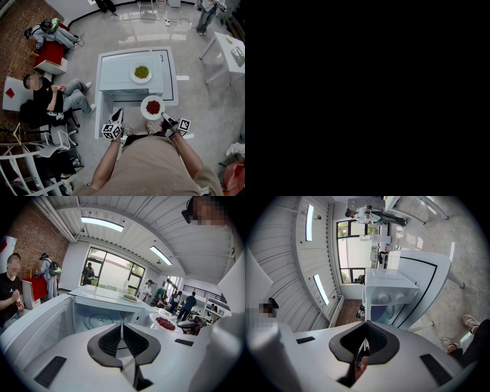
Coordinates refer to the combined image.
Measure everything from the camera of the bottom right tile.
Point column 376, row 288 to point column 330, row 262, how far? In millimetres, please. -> Around 3509 millimetres
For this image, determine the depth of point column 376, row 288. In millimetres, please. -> Around 207 millimetres
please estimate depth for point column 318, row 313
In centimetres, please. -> Around 192.0 centimetres
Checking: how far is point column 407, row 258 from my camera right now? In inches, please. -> Around 11.9 inches
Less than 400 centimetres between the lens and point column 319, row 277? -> Yep
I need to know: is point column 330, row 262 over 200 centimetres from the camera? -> Yep
